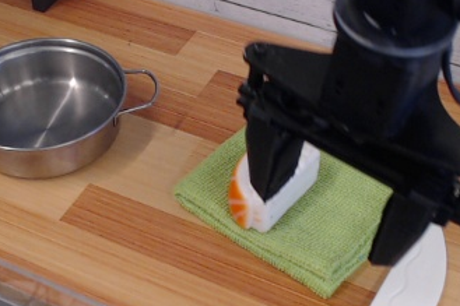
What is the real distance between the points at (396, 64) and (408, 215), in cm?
6.3
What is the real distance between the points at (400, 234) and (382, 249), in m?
0.016
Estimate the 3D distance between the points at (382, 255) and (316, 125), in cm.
5.9
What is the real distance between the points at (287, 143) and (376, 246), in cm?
5.5
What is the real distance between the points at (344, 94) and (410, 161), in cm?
4.2
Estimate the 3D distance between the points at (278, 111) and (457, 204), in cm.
7.5
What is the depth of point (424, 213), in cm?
30.7
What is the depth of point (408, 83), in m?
0.286
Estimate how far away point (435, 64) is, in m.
0.310
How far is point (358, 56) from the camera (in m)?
0.285
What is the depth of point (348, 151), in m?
0.325
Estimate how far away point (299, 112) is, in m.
0.332
